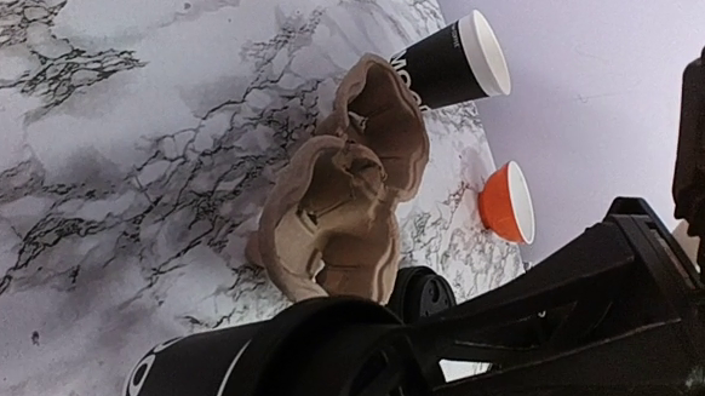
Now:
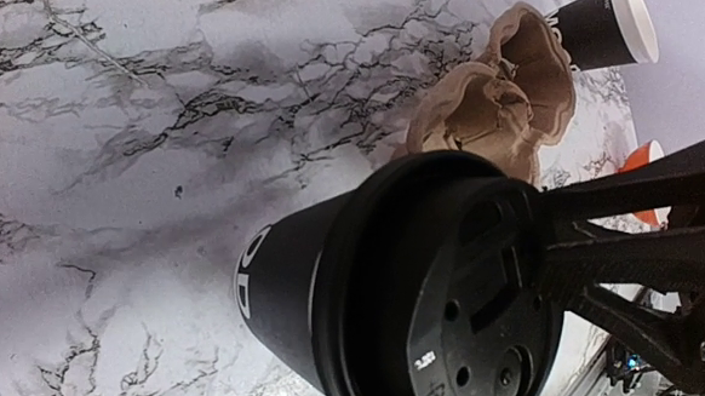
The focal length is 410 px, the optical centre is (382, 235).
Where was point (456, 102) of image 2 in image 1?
[305, 185]
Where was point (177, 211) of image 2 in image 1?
[39, 359]
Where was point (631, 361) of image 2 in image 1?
hidden
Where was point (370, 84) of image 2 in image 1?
[213, 173]
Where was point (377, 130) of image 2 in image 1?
[227, 222]
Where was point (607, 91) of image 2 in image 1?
[459, 118]
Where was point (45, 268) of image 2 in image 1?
out of view
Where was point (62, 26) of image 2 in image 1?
out of view
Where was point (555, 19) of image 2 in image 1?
[403, 61]
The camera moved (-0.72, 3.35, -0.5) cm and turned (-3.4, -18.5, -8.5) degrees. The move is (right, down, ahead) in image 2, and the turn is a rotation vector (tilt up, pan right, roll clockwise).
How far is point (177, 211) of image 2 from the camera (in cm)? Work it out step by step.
Same point in image 1: (39, 359)
Lens distortion: too large to triangulate
Depth ≈ 16.2 cm
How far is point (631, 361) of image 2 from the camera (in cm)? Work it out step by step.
Same point in image 1: hidden, so can't triangulate
Depth ≈ 47.5 cm
